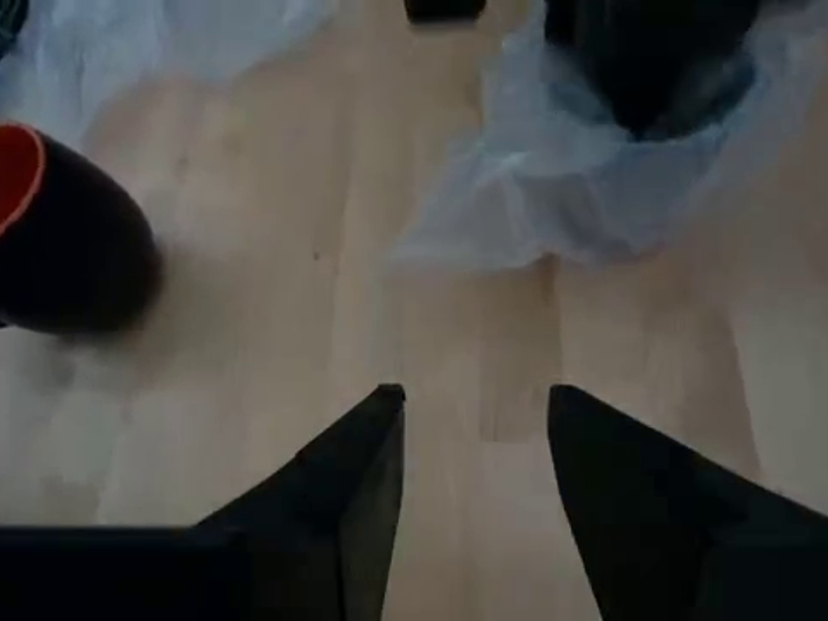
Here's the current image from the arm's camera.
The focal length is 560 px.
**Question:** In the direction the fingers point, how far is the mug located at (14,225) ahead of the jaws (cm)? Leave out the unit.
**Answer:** 17.1

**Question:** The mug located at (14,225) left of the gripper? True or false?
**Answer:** true

